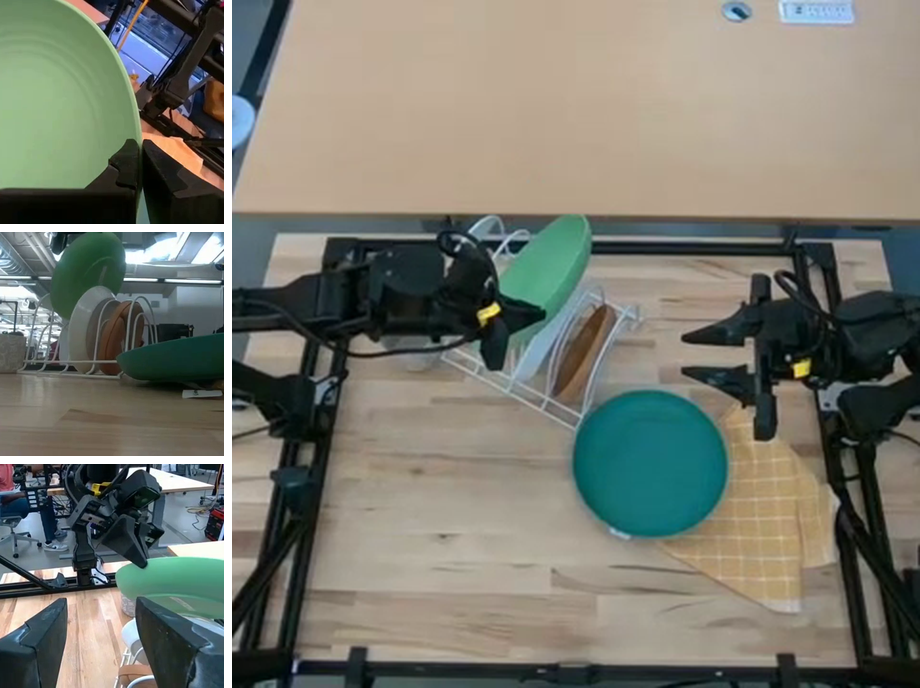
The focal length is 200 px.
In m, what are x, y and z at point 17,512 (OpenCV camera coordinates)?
(-1.037, -0.697, 2.088)

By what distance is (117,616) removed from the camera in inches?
25.86

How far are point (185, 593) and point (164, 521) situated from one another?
345.0cm

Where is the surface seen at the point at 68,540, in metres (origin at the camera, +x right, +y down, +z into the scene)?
(-0.620, -0.501, 2.767)

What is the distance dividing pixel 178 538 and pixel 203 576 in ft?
9.381

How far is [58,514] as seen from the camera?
251.6cm

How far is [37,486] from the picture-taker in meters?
1.918

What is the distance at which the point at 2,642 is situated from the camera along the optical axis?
2.24 inches

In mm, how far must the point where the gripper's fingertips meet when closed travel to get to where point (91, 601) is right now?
614

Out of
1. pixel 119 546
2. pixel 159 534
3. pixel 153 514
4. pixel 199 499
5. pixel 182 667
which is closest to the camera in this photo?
pixel 182 667

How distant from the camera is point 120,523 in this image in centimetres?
30.0

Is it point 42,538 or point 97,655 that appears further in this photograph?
point 42,538

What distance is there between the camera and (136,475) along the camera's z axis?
1.038 ft

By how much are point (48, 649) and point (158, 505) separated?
242.3 centimetres

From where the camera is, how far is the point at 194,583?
0.882 feet

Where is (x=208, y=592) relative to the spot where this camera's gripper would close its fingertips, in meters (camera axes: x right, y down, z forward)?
(0.123, 0.002, 0.158)

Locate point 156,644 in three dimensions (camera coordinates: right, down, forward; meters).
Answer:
(0.018, 0.028, 0.085)

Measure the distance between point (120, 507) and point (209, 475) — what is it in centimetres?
420.2

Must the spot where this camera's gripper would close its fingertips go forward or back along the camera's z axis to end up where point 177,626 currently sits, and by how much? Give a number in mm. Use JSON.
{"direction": "back", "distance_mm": 35}

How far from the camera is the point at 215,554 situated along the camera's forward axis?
1.027m

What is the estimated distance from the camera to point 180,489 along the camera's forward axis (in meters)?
2.093

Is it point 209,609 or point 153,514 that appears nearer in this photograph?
point 209,609

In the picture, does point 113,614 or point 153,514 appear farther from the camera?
point 153,514

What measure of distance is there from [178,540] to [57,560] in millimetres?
1670

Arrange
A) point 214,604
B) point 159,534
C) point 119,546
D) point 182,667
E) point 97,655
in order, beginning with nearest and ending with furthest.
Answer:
point 182,667 < point 214,604 < point 119,546 < point 159,534 < point 97,655

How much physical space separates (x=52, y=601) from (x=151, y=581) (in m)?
0.503

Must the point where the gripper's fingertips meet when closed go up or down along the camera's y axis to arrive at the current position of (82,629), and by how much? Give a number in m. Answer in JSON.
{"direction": "down", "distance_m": 0.145}
